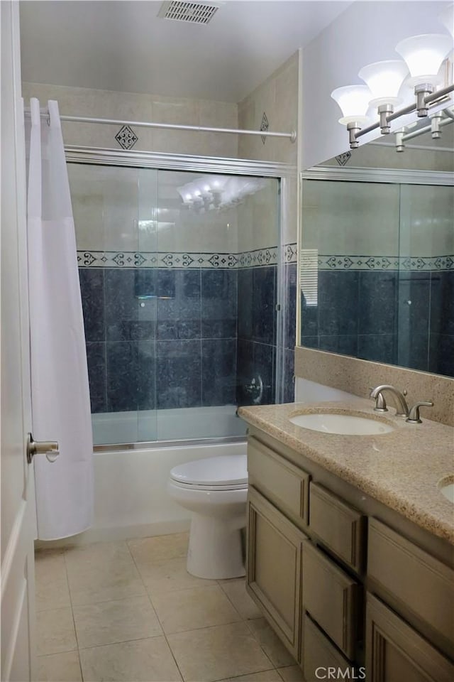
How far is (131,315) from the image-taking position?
3309 millimetres

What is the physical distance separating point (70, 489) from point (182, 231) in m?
1.58

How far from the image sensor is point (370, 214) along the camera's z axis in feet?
7.79

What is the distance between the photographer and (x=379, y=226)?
2312 mm

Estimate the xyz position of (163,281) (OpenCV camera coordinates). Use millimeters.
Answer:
(-367, -343, 3371)

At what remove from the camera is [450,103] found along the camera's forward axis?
6.14 ft

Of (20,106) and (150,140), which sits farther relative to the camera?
(150,140)

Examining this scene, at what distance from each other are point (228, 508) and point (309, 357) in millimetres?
885

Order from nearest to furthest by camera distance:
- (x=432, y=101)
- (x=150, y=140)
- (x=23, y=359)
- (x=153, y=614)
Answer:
1. (x=23, y=359)
2. (x=432, y=101)
3. (x=153, y=614)
4. (x=150, y=140)

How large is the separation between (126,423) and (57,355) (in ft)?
2.68

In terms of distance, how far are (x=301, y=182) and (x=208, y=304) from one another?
904mm

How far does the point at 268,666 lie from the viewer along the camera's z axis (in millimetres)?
1938

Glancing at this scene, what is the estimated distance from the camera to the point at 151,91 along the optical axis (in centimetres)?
367

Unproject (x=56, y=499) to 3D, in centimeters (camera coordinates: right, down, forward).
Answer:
(-75, 69, 256)

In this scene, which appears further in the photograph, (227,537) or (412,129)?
(227,537)

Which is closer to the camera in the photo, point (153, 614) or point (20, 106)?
point (20, 106)

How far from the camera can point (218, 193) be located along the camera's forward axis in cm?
338

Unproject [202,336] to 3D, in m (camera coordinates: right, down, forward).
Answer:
(-0.15, -0.03, 3.49)

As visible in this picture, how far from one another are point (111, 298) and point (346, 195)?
4.83 feet

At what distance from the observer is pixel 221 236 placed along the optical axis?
3508 millimetres

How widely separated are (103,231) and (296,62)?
4.51ft

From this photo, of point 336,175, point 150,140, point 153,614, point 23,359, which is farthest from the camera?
point 150,140

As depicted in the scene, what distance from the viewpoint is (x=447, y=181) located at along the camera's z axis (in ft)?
6.16
